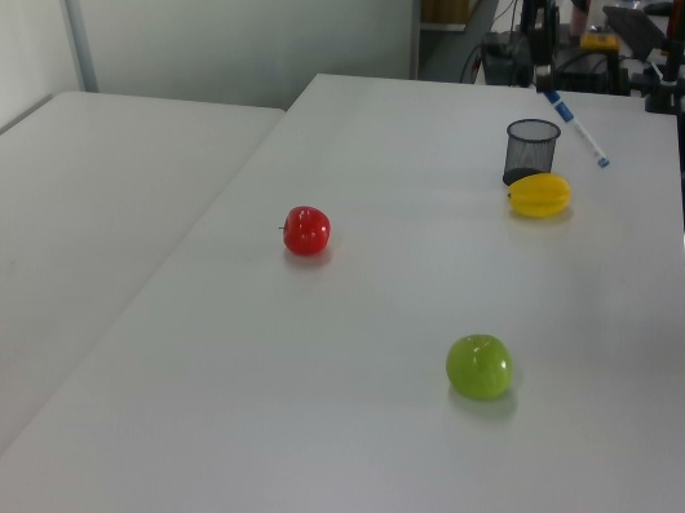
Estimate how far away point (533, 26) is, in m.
1.00
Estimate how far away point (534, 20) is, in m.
1.01
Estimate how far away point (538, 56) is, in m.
1.03
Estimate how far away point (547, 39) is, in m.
1.00
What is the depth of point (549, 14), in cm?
102.1
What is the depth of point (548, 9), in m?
1.01
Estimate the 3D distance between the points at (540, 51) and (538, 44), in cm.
7.1
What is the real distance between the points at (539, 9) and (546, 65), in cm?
7.5
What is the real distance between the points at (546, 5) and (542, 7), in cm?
0.6
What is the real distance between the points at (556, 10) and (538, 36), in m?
0.05
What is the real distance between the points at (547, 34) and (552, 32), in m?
0.04
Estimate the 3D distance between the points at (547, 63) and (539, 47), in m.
0.04
